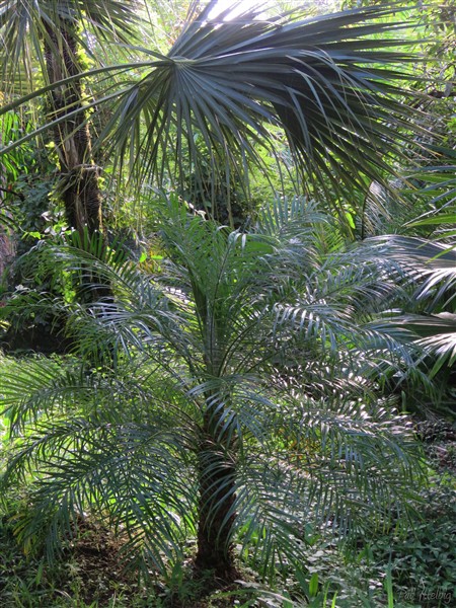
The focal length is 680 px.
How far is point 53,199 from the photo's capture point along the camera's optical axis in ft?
16.9

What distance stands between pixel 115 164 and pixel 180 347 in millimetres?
929

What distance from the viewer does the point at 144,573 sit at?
2.77 m

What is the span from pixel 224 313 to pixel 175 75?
114 cm

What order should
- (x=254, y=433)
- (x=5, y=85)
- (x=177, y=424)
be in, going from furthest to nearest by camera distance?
(x=5, y=85)
(x=177, y=424)
(x=254, y=433)

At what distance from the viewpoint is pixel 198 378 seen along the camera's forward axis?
3.36m

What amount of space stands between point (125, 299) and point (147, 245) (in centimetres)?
123

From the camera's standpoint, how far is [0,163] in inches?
242

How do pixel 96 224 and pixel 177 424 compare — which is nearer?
pixel 177 424

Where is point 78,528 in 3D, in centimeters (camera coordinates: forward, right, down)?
(391, -86, 129)

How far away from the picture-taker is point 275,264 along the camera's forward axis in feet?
11.4

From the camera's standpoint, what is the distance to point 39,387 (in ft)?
11.6

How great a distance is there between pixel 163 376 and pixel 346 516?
46.3 inches

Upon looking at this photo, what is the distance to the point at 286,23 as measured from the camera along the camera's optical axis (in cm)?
281

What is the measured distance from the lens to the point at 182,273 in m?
3.56

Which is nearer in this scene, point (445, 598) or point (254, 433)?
point (254, 433)

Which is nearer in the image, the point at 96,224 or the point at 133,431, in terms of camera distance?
the point at 133,431

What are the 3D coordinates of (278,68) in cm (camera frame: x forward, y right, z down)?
(267, 20, -93)

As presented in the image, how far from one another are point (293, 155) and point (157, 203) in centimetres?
84

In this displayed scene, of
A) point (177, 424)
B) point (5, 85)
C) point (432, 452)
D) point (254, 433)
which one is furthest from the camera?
point (432, 452)

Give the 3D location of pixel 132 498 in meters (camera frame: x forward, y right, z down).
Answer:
(2.71, -0.38, 0.78)

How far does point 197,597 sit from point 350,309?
161 centimetres

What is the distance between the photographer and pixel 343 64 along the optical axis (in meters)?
2.77
